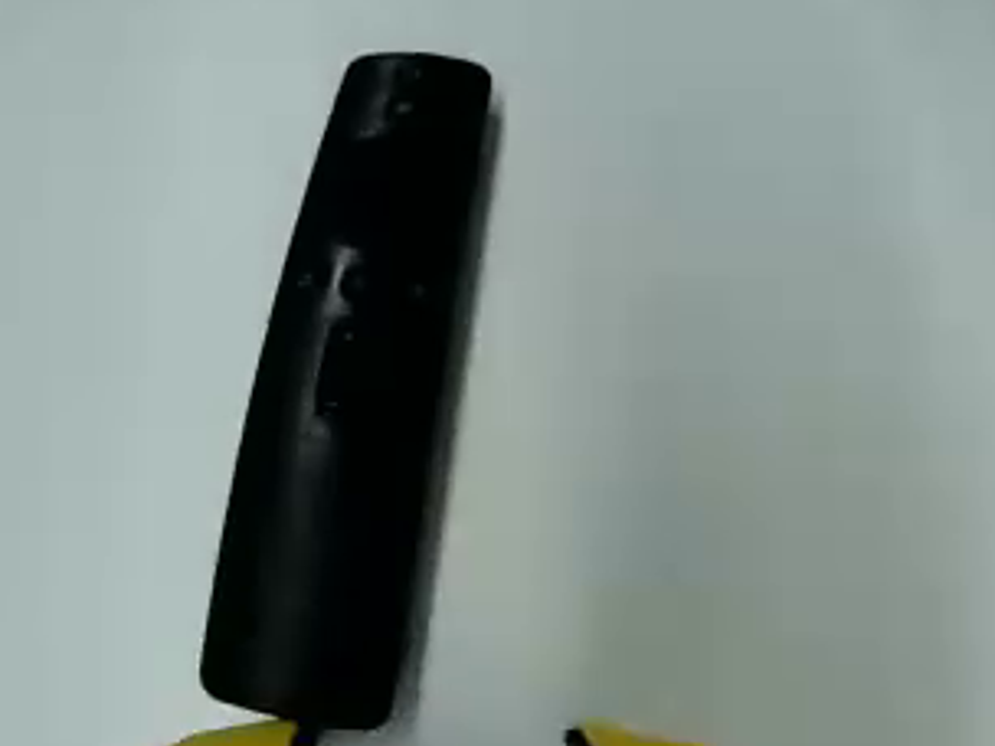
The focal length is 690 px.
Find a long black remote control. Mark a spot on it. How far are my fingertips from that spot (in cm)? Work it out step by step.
Where the fingertips would meet: pixel (437, 649), depth ≈ 12.4 cm
Long black remote control: pixel (325, 538), depth ≈ 12.5 cm
Ahead = object depth - fingertip depth = 12.5 - 12.4 = 0.1 cm
Right of the fingertips ≈ -2.1 cm
Down from the fingertips ≈ -2.2 cm
Straight-line distance = sqrt(ahead^2 + right^2 + down^2) = sqrt(0.1^2 + (-2.1)^2 + (-2.2)^2) = 3.0 cm
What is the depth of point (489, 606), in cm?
13.5
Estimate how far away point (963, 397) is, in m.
0.147
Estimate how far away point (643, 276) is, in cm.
15.7
